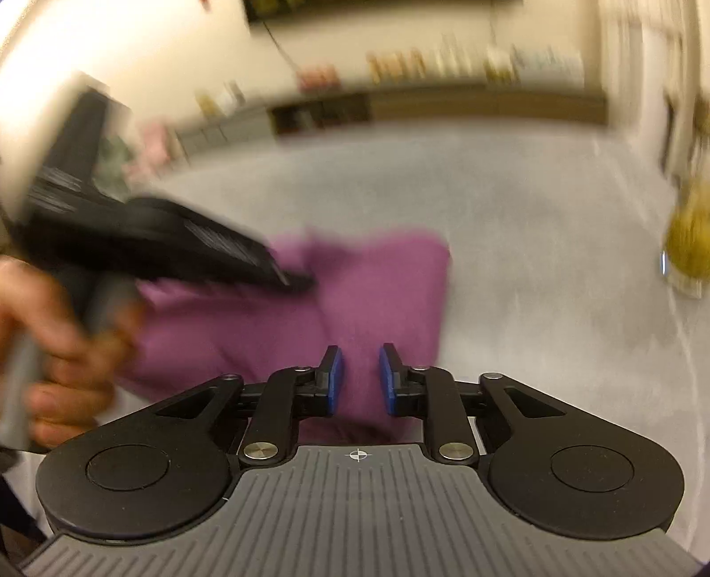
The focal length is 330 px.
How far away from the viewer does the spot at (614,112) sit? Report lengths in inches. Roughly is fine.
About 46 in
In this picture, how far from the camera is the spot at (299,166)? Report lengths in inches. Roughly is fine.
About 21 in
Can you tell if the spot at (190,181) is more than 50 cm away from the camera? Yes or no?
Yes
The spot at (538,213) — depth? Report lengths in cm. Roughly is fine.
About 33 cm
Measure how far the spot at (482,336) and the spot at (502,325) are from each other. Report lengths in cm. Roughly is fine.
About 2 cm
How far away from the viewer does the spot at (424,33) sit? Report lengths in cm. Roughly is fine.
About 142 cm
